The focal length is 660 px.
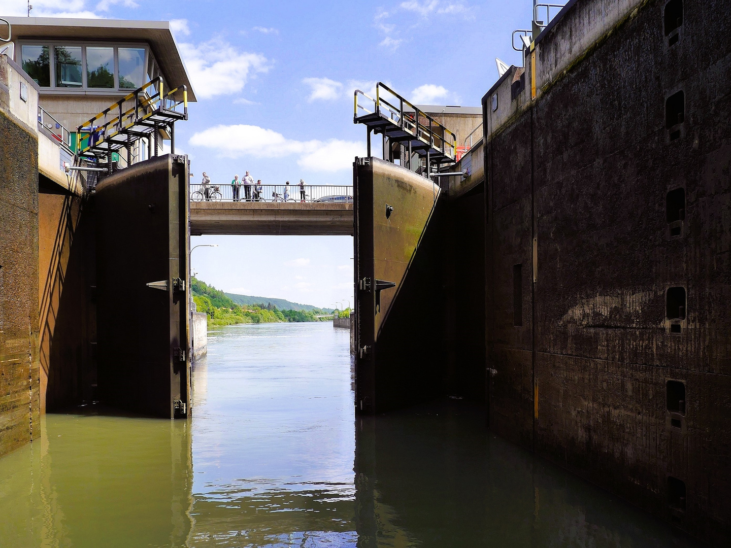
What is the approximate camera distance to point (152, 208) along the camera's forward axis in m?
15.7

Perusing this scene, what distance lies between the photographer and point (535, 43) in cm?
1181

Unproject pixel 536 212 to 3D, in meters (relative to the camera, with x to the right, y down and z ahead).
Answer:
(3.01, -1.08, 11.54)

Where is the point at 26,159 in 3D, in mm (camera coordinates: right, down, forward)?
(-6463, -2184, 12539)

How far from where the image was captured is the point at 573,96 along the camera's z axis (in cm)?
1018

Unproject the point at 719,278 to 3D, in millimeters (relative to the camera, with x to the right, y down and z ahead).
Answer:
(3633, 44, 6726)

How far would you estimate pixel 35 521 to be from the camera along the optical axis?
27.7 ft

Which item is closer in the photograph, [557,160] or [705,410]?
[705,410]

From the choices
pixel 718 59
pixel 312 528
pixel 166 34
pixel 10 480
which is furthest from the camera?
pixel 166 34

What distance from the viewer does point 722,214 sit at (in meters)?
6.72

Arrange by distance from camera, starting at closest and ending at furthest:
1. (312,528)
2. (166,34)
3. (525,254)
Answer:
(312,528) < (525,254) < (166,34)

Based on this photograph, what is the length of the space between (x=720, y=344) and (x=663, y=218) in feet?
5.66

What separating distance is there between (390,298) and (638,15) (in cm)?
912

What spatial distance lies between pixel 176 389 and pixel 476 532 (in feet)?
31.1

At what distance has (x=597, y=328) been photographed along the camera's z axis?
921cm

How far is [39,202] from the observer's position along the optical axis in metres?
15.7

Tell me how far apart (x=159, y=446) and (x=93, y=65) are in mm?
19417

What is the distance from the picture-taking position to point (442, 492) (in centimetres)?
968

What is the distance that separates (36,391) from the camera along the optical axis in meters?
12.6

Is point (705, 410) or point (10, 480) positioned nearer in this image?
point (705, 410)

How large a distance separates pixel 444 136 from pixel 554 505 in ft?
59.7

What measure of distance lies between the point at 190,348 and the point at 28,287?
433 centimetres
